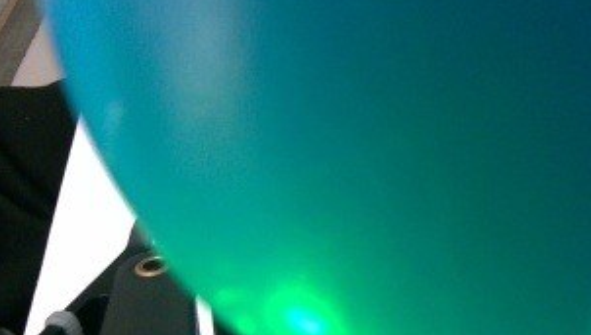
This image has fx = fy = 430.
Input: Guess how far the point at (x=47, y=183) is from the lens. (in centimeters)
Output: 37.2 centimeters.
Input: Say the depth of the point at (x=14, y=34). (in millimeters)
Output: 1399 millimeters.
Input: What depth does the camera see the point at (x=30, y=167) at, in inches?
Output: 14.9 inches.
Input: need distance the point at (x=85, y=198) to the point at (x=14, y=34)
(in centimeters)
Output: 147.0 centimeters.
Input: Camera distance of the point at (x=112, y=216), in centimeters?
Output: 23.3 centimeters.
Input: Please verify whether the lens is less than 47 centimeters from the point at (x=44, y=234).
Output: Yes.
